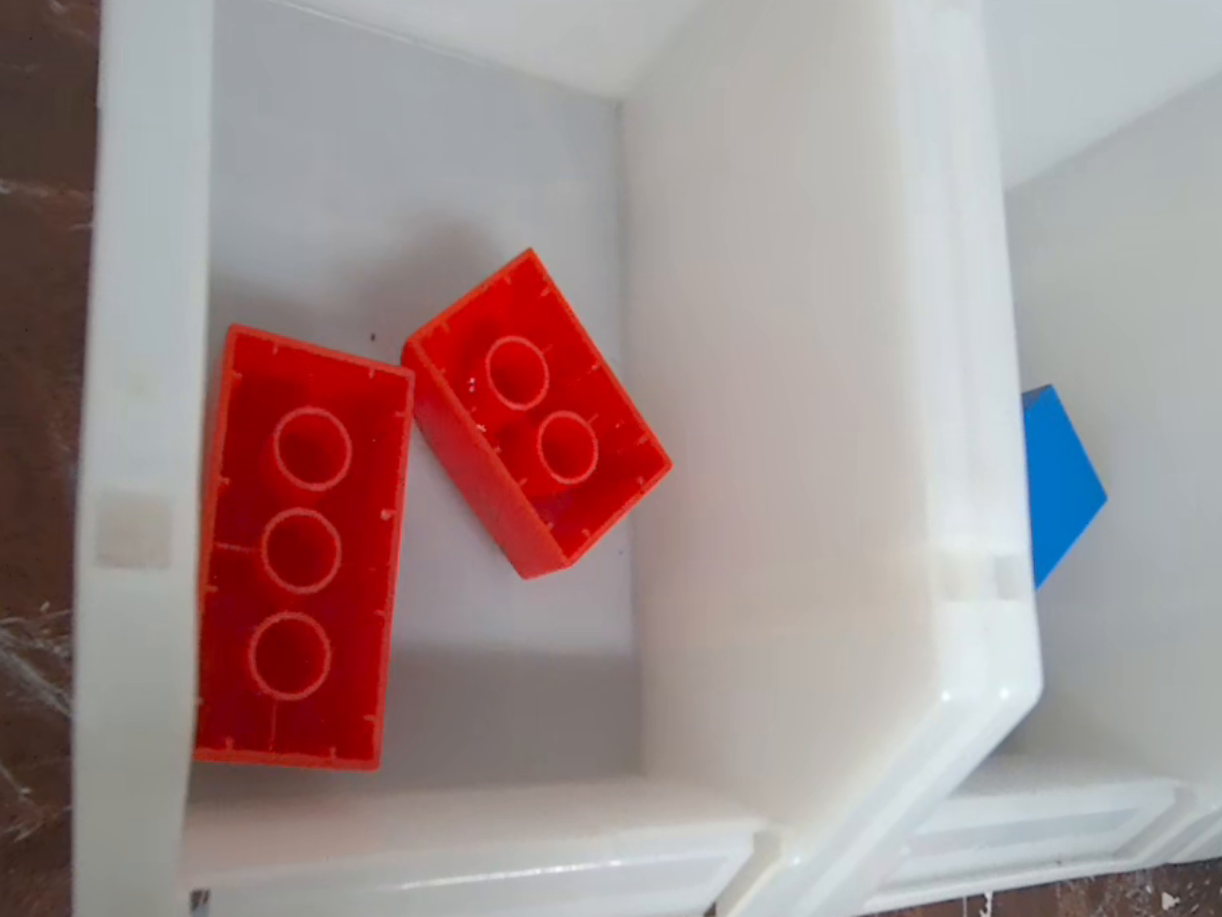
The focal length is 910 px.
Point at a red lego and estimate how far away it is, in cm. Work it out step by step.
Position in the image: (537, 433)
Endpoints: (453, 306), (603, 534)
Size in pixels = √((603 − 453)² + (534 − 306)²) = 273 px
True size ≈ 4.8 cm
Distance = focal length × true size / size in pixels = 910 × 4.8 / 273 = 16.0 cm
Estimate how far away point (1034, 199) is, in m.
0.247
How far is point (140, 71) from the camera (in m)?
0.091
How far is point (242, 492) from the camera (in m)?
0.147
